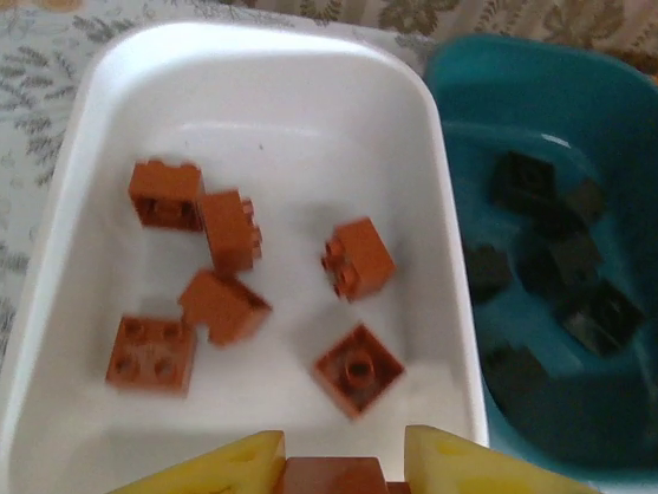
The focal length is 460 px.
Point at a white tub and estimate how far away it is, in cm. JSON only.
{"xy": [249, 53], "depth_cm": 23.8}
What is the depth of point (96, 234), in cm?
20.5
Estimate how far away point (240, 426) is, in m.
0.21
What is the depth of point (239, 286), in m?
0.22
